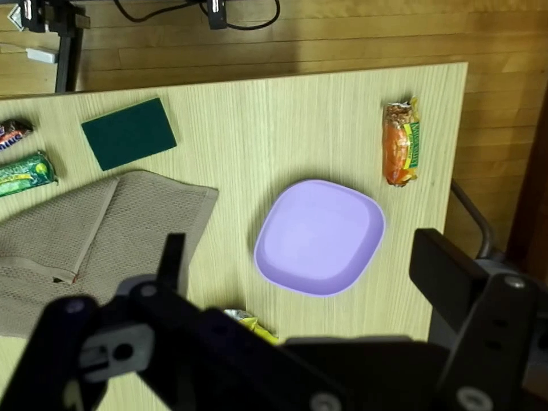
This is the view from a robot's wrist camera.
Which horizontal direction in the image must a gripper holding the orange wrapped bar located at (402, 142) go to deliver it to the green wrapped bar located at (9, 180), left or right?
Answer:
Left.
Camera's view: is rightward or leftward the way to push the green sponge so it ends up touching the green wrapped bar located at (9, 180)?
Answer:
Leftward.
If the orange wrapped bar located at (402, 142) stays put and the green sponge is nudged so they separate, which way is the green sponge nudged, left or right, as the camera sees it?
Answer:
Left.
